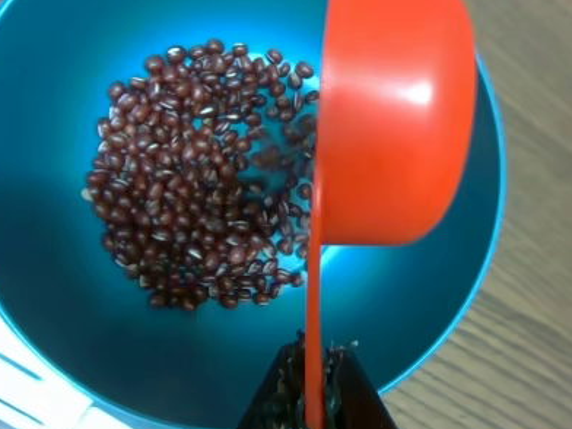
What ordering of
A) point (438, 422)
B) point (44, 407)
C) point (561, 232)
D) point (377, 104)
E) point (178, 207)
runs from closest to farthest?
point (377, 104)
point (178, 207)
point (44, 407)
point (438, 422)
point (561, 232)

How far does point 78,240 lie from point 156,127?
0.052 m

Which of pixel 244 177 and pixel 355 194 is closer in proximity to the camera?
pixel 355 194

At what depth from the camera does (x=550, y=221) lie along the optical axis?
0.906ft

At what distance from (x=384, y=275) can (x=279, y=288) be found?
1.75 inches

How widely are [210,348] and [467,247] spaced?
101 mm

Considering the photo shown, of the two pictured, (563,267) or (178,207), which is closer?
(178,207)

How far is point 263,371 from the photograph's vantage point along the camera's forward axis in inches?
6.88

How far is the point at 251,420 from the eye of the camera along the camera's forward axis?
0.066 m

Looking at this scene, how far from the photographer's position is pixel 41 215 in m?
0.161

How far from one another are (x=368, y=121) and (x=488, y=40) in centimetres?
23.2

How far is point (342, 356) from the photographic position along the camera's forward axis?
0.283ft

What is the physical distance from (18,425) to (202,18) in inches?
7.32

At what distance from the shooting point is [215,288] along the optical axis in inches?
7.64

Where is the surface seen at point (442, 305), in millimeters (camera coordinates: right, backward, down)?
(53, -158, 31)

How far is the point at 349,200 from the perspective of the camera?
99 mm

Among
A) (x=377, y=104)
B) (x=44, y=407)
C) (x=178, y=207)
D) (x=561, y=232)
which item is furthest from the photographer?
(x=561, y=232)

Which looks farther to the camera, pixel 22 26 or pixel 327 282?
pixel 327 282

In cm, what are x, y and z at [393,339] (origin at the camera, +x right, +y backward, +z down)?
(3.8, -16.5, 4.4)

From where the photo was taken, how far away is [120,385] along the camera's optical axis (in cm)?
14.3

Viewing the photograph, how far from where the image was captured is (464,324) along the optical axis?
10.34 inches

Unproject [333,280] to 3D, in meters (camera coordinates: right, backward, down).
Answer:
(0.021, -0.206, 0.029)

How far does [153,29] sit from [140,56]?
0.012m
